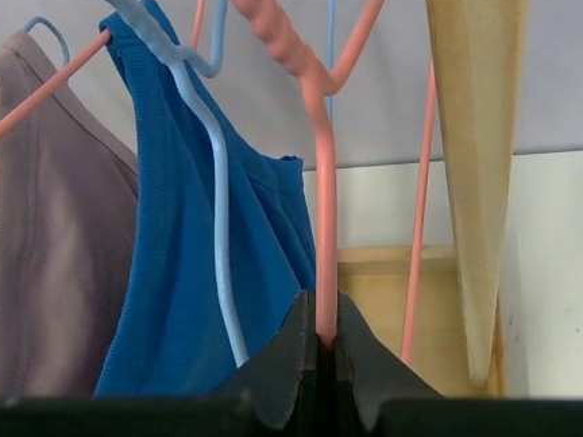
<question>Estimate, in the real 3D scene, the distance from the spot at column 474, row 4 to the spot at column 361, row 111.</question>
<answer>0.508 m.</answer>
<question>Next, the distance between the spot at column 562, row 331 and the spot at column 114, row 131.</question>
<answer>0.558 m.</answer>
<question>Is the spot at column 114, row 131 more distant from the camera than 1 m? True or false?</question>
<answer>False.</answer>
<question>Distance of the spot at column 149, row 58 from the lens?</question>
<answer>0.275 m.</answer>
